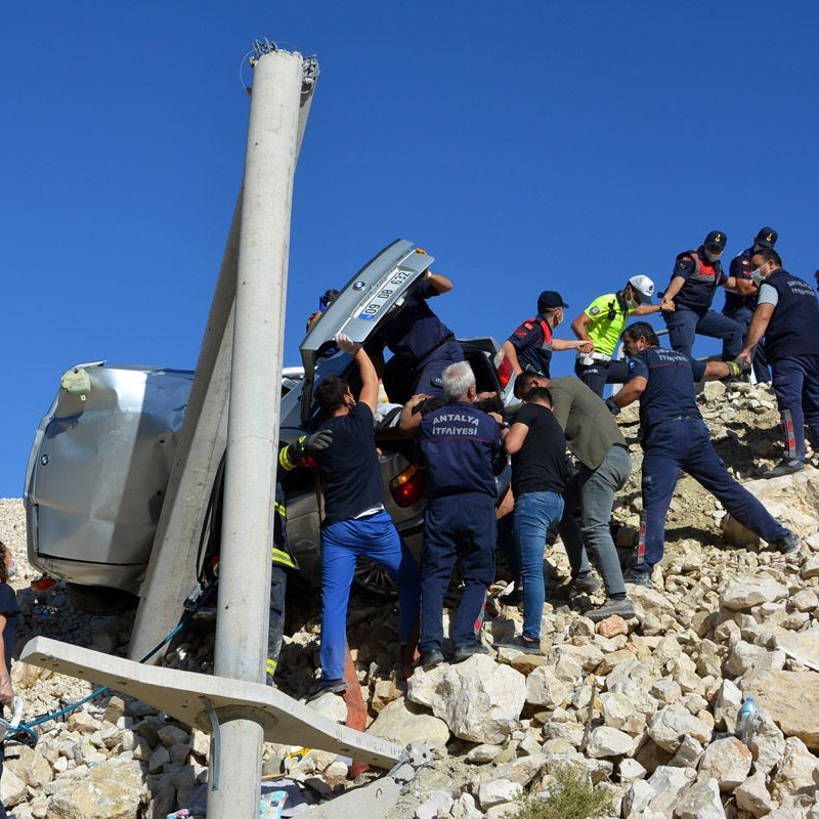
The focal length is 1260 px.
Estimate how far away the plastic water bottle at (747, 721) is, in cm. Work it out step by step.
Edges: (753, 695), (743, 741)
Real size: about 24.3 cm
Size in pixels = sqrt((753 - 743)^2 + (741 - 695)^2) = 47 px
Distance = focal length * real size / size in pixels = 1260 * 24.3 / 47 = 651.4 cm
